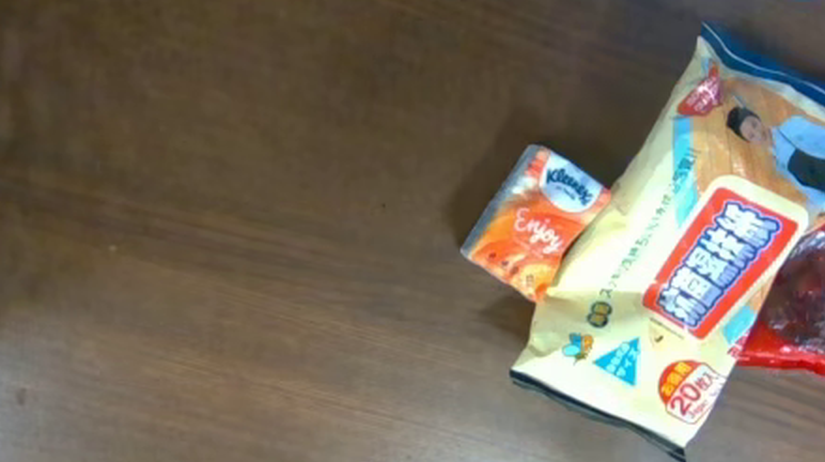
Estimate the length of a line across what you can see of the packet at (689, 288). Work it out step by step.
Actual span ~ 21.4 cm
Endpoints: (610, 422), (813, 82)
Apparent span = sqrt((813 - 610)**2 + (422 - 82)**2) = 396 px
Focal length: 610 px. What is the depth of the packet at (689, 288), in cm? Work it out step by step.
Distance from the camera = focal length * actual span / apparent span = 610 * 21.4 / 396 = 33.0 cm
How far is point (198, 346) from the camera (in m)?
0.37
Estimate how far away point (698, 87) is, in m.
0.32
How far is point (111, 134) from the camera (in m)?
0.34
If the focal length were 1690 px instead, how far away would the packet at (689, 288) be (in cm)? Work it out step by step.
Distance from the camera = focal length * actual span / apparent span = 1690 * 21.4 / 396 = 91.3 cm
